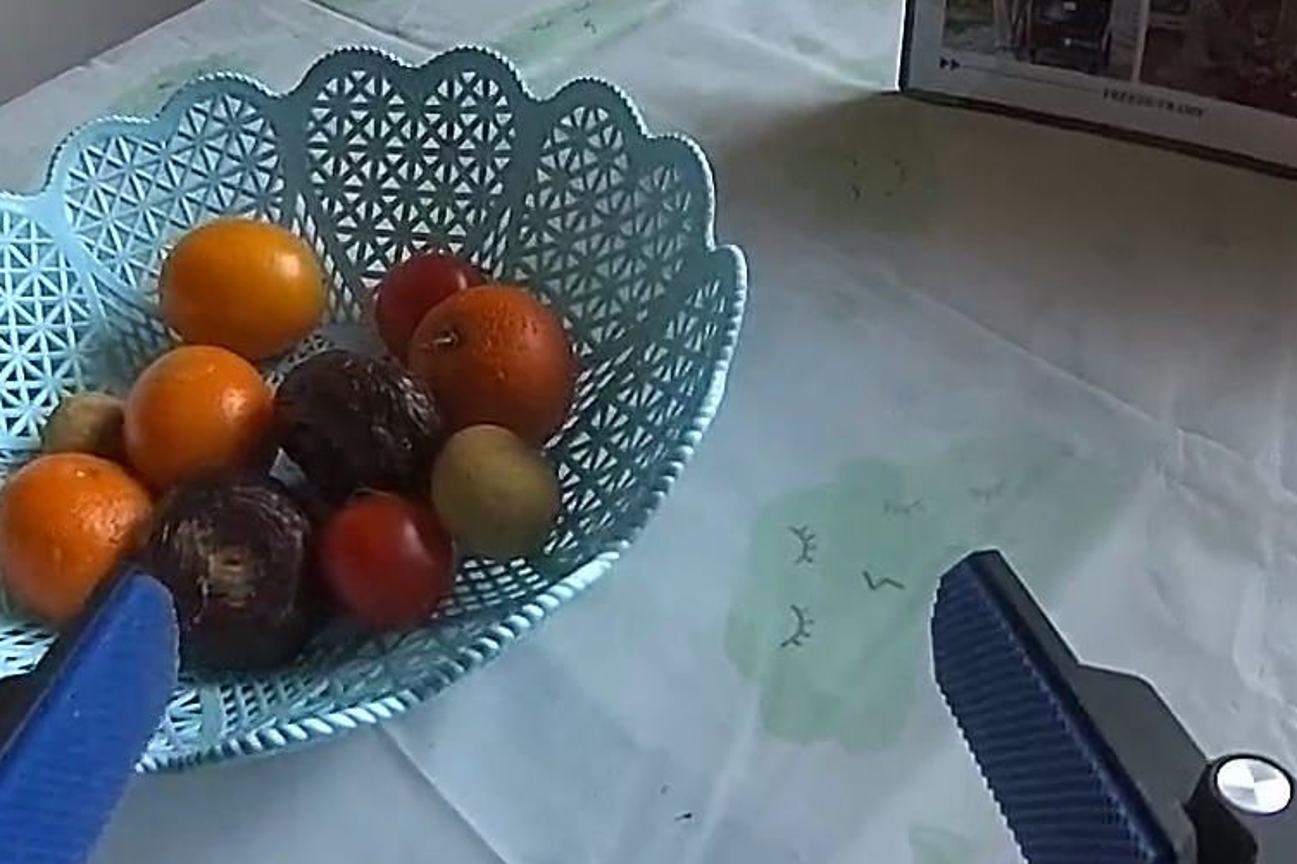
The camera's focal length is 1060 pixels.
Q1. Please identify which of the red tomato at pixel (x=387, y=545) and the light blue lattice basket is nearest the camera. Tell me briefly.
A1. Going with the red tomato.

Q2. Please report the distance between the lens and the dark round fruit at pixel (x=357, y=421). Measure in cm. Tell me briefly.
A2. Approximately 21.2 cm.

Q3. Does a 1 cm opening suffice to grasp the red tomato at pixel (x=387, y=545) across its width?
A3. No.

